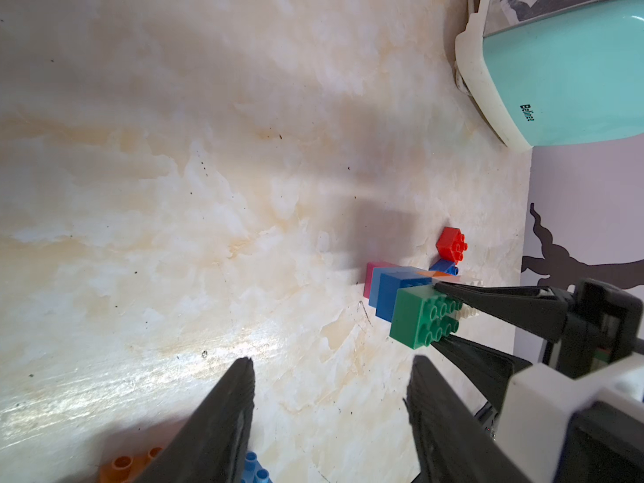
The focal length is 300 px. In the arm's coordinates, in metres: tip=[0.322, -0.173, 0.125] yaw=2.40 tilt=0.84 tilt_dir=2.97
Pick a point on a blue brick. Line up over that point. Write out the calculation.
Blue brick: pixel (402, 279)
Going straight down, the gripper lands at: (202, 292)
Offset right in the picture ~ 0.136 m
Offset up in the picture ~ -0.010 m (as if seen from straight overhead; perspective puts the point's pixel above the landing spot)
Picture right, in the arm's axes = (cos(yaw), sin(yaw)) = (cos(2.40), sin(2.40)) = (-0.737, 0.675)
Picture up, in the arm's axes = (-sin(yaw), cos(yaw)) = (-0.675, -0.737)
Move = offset right * picture right + offset up * picture up = 0.136 * (-0.737, 0.675) + (-0.010) * (-0.675, -0.737) = (-0.093, 0.099) m
New position = tip + move = (0.322, -0.173) + (-0.093, 0.099) = (0.229, -0.074) m
Length of the move = sqrt((-0.093)**2 + 0.099**2) = 0.136 m
Already lined up (within 0.02 m)? 0.136 >= 0.02, so no
